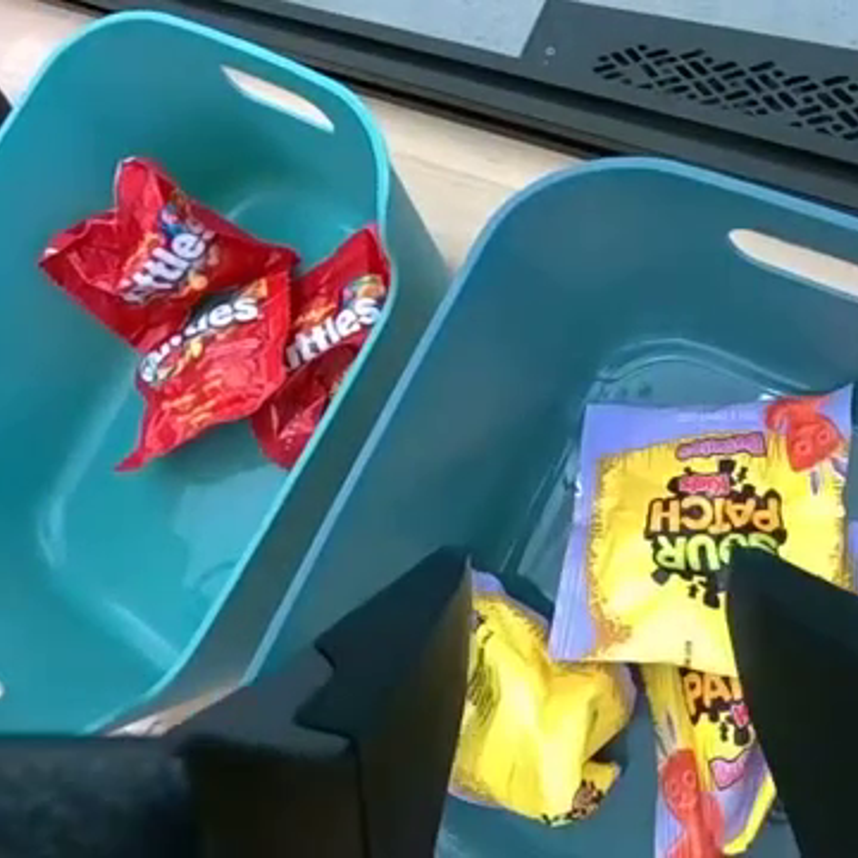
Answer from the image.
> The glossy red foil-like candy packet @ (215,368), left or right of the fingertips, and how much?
left by 11.7 centimetres
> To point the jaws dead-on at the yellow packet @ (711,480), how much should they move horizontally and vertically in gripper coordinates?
right by 3.7 centimetres, down by 2.6 centimetres
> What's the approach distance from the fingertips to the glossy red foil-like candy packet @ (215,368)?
roughly 15.6 centimetres
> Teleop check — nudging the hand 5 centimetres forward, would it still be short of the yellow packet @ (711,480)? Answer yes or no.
yes
